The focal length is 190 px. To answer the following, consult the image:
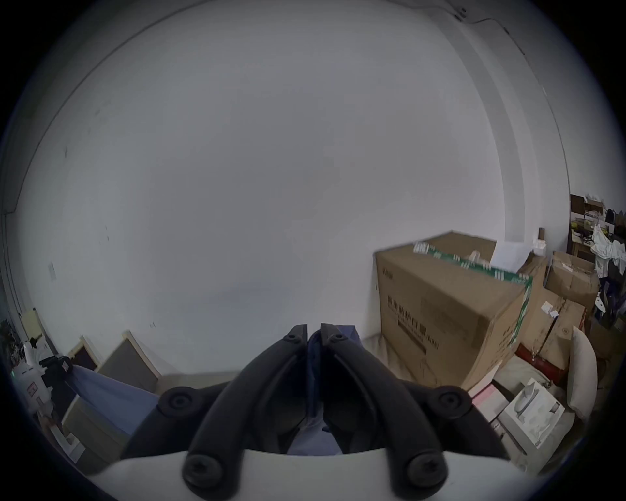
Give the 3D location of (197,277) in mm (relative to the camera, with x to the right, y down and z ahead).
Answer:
(-515, 119, 717)

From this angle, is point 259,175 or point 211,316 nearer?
point 259,175

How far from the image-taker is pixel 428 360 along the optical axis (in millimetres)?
509

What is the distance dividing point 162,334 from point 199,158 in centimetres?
93.6

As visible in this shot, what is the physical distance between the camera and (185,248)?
681 mm

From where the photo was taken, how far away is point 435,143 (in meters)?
0.74

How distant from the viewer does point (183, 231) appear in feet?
2.18

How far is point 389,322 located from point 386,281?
229 millimetres

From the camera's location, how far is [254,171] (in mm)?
664

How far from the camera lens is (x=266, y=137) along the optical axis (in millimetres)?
636

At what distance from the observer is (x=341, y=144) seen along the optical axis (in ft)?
2.25

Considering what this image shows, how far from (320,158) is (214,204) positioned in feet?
1.53

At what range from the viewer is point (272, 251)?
752 mm

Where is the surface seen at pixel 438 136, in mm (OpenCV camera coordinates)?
(682, -620, 731)

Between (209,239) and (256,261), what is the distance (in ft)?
0.73

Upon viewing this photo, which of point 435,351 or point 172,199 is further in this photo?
point 172,199

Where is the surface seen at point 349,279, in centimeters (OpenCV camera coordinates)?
(16.8, 13.4, 84.5)

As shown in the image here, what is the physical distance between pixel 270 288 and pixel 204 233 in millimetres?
370

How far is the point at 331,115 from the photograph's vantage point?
0.65 metres

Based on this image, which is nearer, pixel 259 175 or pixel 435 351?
pixel 435 351
